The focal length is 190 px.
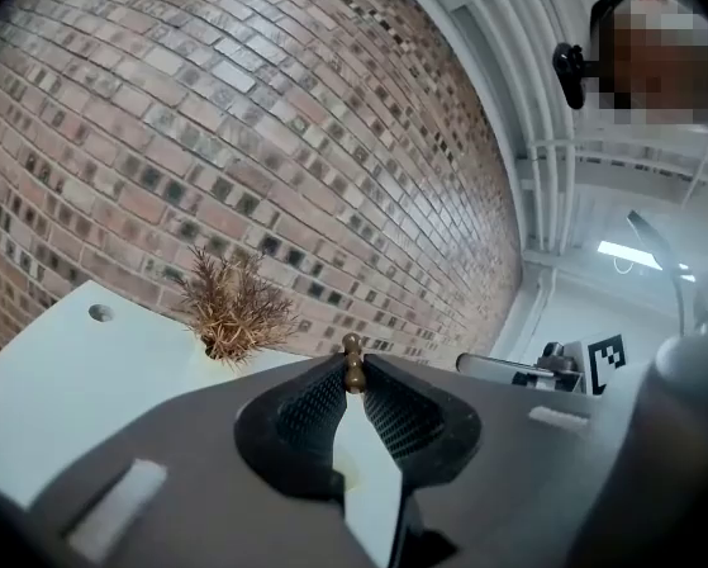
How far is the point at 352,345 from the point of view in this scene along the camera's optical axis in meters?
0.11

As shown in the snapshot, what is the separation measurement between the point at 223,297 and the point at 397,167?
0.64m

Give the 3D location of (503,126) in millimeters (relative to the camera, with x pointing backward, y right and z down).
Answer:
(-937, 1141, -1158)

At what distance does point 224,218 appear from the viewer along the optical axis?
37.7 centimetres

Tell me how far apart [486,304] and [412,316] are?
122.4 cm

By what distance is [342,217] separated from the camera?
0.54 meters

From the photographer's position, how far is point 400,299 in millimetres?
822

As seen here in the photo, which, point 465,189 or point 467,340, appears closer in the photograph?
point 465,189

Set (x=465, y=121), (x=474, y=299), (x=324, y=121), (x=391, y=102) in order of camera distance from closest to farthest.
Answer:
(x=324, y=121) < (x=391, y=102) < (x=465, y=121) < (x=474, y=299)

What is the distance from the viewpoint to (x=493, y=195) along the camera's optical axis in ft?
3.56

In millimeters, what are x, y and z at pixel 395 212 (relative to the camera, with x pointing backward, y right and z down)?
(-645, 151, -255)

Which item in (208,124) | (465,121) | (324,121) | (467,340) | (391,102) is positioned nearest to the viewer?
(208,124)

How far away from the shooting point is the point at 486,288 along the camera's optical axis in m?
1.48

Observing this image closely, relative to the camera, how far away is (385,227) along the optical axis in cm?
64.4

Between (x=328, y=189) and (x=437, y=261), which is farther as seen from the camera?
(x=437, y=261)

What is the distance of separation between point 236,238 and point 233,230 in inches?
0.88

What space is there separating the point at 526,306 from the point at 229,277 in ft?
12.37

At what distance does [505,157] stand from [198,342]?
1.97 meters

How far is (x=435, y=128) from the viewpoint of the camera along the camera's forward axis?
615 mm

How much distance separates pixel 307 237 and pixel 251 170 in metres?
0.22

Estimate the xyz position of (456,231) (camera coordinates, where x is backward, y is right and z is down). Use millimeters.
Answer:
(-916, 544, -271)

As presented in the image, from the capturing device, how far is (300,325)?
23.26 inches

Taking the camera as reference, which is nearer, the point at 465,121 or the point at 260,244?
the point at 260,244
